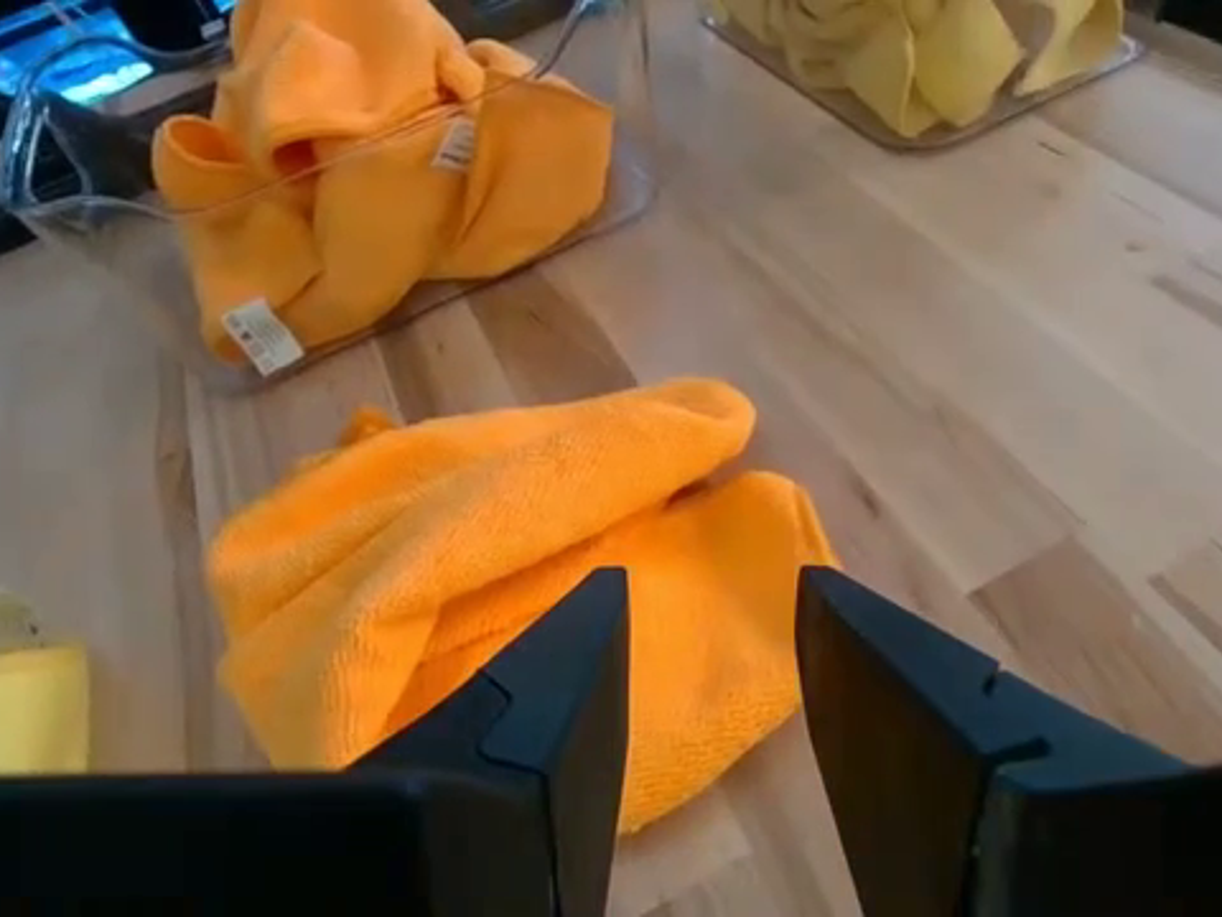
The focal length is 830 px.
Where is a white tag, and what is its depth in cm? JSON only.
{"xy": [266, 340], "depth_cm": 35.0}
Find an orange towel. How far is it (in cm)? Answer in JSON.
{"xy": [431, 533], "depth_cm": 22.4}
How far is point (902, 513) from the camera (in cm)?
26.3
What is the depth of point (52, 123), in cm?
36.9
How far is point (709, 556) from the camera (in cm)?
25.0
